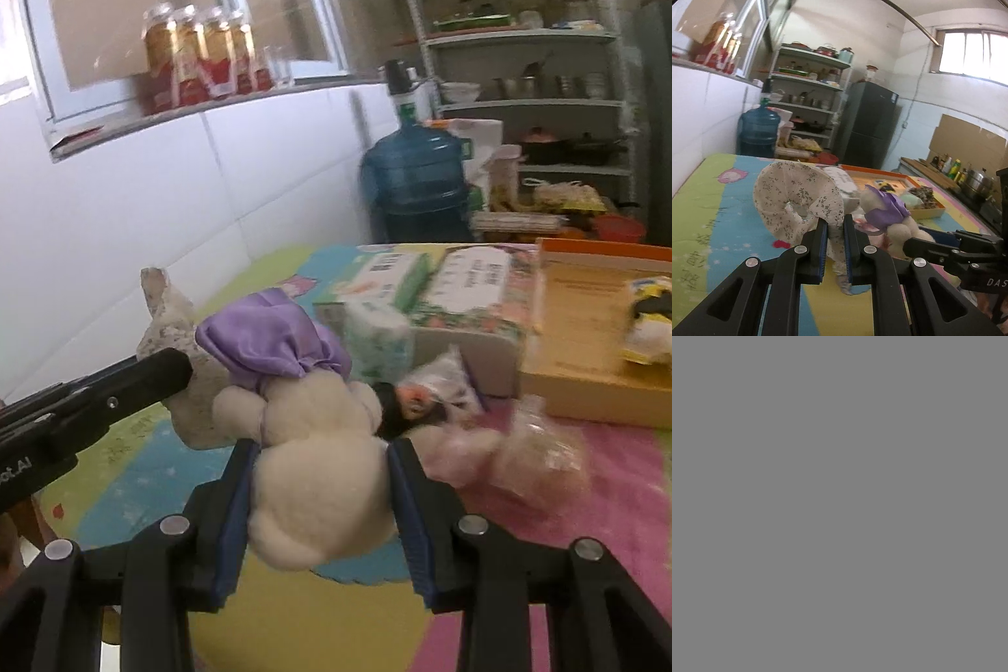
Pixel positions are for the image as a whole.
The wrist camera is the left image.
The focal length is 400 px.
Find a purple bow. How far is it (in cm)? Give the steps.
Location: (265, 338)
Edges: (205, 350), (329, 329)
Size in pixels = √((329 - 205)² + (350 - 329)²) = 126 px
Real size ≈ 4.4 cm
Depth = focal length × real size / size in pixels = 400 × 4.4 / 126 = 14.0 cm
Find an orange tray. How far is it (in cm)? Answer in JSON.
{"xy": [577, 396], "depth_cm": 20.9}
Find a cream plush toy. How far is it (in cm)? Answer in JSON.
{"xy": [323, 474], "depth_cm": 10.3}
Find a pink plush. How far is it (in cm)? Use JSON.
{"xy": [467, 448], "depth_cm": 18.9}
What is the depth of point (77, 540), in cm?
23.1
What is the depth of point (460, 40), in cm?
142.0
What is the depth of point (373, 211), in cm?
108.8
